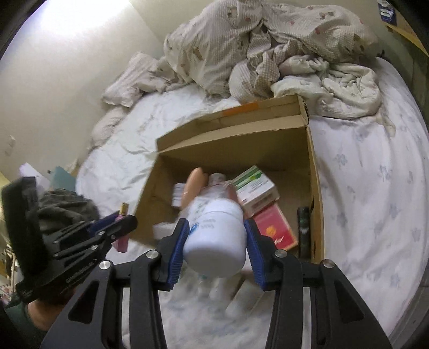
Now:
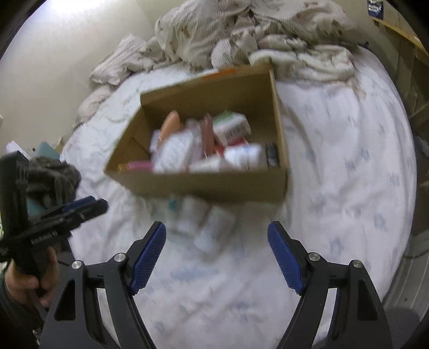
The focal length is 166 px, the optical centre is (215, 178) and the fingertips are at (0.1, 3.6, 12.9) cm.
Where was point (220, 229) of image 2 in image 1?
[252, 301]
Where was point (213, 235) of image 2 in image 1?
[244, 305]
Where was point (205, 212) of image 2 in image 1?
[236, 286]
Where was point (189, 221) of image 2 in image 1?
[220, 292]
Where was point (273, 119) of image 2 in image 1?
[309, 175]
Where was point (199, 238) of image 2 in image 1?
[230, 306]
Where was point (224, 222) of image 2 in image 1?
[255, 295]
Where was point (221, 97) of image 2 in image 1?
[248, 151]
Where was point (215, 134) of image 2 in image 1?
[241, 204]
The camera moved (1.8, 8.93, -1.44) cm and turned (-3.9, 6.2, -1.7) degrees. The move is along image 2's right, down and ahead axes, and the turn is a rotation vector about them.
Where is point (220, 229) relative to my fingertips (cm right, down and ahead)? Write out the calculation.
Same point in image 1: (252, 301)
Lens distortion: too large to triangulate
Estimated depth ≈ 20.1 cm
Right of the camera ≈ 0.7 cm
Down from the camera ≈ 6.4 cm
From the fingertips = (right, down, depth) - fingertips = (0.7, 6.4, 20.1) - (0.1, 3.6, 12.9) = (0.6, 2.8, 7.2) cm
Between the fingers? no
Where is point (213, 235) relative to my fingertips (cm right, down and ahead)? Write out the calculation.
Same point in image 1: (244, 305)
Lens distortion: too large to triangulate
Estimated depth ≈ 19.9 cm
Right of the camera ≈ -0.2 cm
Down from the camera ≈ 7.1 cm
From the fingertips = (right, down, depth) - fingertips = (-0.2, 7.1, 19.9) - (0.1, 3.6, 12.9) = (-0.3, 3.5, 7.0) cm
Between the fingers? no
